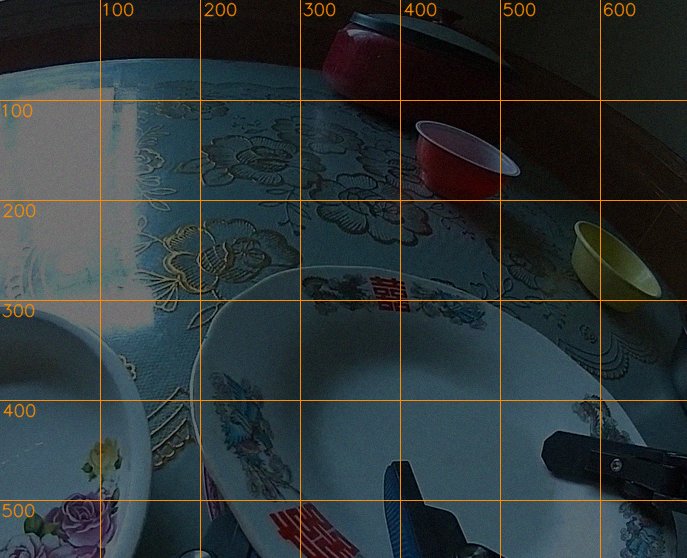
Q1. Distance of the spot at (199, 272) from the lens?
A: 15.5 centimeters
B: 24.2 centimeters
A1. B: 24.2 centimeters

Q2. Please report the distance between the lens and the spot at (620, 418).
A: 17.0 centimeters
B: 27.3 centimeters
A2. A: 17.0 centimeters

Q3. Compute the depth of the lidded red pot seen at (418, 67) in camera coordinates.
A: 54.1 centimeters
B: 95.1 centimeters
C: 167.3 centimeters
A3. A: 54.1 centimeters

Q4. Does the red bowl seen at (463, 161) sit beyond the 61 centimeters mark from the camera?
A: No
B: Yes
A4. A: No

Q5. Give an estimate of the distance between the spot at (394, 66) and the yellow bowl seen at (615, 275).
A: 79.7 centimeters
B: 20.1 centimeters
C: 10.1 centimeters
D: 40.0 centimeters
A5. D: 40.0 centimeters

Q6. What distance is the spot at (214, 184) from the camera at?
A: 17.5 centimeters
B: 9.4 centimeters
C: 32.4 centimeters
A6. C: 32.4 centimeters

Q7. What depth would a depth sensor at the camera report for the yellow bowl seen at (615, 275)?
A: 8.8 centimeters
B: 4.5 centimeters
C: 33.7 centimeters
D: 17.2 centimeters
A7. C: 33.7 centimeters

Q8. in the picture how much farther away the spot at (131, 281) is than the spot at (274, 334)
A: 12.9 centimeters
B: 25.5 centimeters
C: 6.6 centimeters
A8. C: 6.6 centimeters

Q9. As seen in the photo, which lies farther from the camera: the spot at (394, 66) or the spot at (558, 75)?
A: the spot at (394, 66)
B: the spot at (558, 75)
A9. B: the spot at (558, 75)

